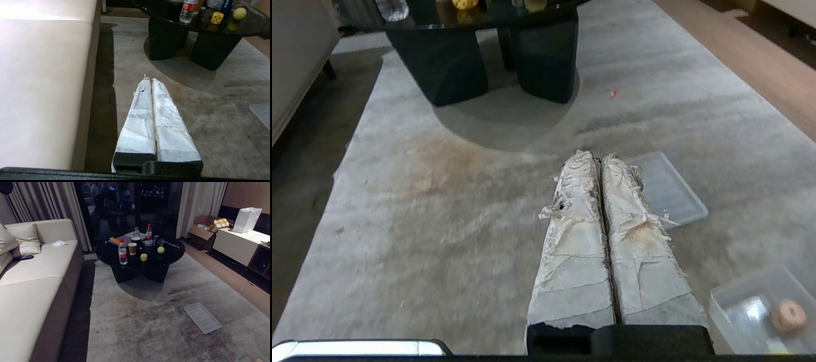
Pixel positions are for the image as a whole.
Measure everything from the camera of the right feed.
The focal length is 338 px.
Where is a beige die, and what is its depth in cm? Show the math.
Location: (788, 315)
Edges: (771, 323), (803, 309)
Span in pixels = √((803 − 771)² + (323 − 309)²) = 35 px
Actual span ≈ 6.4 cm
Distance from the camera = focal length × actual span ÷ span in pixels = 338 × 6.4 ÷ 35 = 61.8 cm
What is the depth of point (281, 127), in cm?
106.4
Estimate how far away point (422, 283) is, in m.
0.812
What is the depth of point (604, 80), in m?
1.396
